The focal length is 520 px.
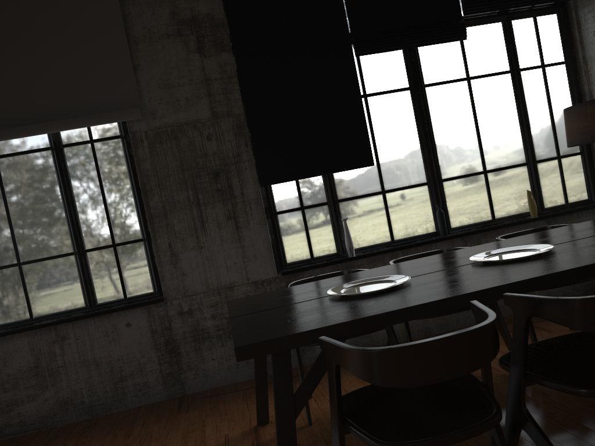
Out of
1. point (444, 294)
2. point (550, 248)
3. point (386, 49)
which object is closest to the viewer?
point (444, 294)

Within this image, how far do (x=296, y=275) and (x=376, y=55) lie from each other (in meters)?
2.48

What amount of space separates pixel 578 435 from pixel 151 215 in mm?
3915

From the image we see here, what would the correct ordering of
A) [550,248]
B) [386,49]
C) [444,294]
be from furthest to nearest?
[386,49], [550,248], [444,294]

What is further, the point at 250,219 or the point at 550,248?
the point at 250,219

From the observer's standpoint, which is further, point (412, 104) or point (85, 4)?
point (412, 104)

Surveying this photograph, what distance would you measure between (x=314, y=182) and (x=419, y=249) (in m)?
1.32

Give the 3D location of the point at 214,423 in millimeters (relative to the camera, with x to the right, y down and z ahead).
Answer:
(-681, 1504, 4208)

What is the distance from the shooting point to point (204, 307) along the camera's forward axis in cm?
512

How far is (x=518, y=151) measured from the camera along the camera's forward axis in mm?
5737

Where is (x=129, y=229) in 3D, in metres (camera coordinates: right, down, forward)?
(-1.66, -0.10, 5.09)

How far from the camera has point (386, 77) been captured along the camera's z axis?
5485 millimetres

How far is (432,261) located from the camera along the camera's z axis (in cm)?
386

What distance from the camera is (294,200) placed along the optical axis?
535 cm

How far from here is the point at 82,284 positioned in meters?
5.02

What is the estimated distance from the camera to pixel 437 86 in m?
5.57

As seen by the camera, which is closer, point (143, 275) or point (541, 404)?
point (541, 404)

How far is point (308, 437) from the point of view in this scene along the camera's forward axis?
360 centimetres

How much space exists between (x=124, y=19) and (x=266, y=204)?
88.2 inches

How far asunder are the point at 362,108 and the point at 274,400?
3674 millimetres

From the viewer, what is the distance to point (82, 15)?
191 inches

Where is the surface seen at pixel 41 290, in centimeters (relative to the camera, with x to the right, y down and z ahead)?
(-247, 49, 498)

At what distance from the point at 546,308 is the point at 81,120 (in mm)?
4236
